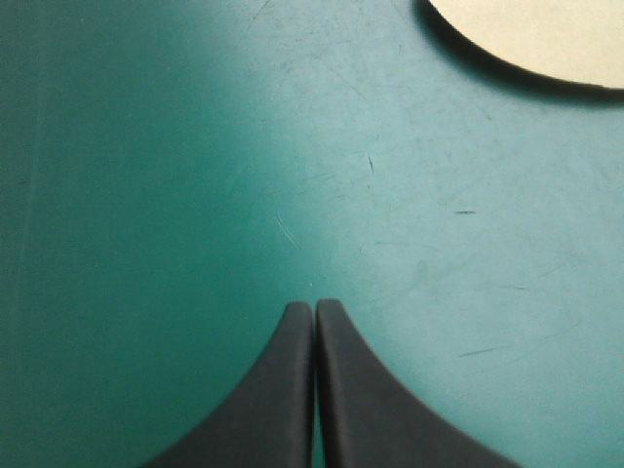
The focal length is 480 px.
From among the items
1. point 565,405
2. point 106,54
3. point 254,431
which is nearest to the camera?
point 254,431

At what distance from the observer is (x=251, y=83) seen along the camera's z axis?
0.883 feet

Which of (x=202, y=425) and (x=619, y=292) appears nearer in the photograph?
(x=202, y=425)

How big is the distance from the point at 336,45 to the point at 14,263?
0.683 feet

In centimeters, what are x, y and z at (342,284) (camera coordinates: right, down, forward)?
(1.6, 3.5, 22.5)

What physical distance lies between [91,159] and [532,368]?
0.795 ft

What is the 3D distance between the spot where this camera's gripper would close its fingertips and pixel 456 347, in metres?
0.112

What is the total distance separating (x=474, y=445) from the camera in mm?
62

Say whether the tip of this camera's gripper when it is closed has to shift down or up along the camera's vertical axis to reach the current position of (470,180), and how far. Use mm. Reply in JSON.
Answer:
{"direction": "up", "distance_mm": 46}

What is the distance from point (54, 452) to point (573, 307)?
0.238 metres

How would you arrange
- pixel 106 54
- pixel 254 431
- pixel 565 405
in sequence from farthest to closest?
pixel 106 54
pixel 565 405
pixel 254 431

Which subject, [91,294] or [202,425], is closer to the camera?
[202,425]

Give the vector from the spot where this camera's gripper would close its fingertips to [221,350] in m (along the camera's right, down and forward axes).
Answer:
(-0.041, 0.033, 0.103)

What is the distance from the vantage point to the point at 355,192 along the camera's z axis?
0.239 m

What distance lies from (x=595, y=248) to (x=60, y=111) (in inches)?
11.32

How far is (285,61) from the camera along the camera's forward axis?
0.887 feet

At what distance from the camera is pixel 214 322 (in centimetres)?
22.8

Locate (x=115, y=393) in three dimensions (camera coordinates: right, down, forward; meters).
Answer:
(-0.089, 0.085, 0.224)

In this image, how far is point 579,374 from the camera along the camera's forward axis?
0.198 m

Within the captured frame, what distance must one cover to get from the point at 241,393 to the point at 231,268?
6.32 inches

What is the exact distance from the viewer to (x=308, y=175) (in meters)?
0.246

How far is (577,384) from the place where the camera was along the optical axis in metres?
0.197

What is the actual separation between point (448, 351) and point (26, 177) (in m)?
0.239

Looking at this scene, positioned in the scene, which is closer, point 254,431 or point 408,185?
point 254,431

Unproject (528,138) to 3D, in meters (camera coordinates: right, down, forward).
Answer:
(0.106, -0.034, 0.234)

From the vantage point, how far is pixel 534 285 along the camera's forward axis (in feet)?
0.696

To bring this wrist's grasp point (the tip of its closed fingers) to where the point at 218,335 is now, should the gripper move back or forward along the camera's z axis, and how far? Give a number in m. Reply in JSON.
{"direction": "forward", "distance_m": 0.106}
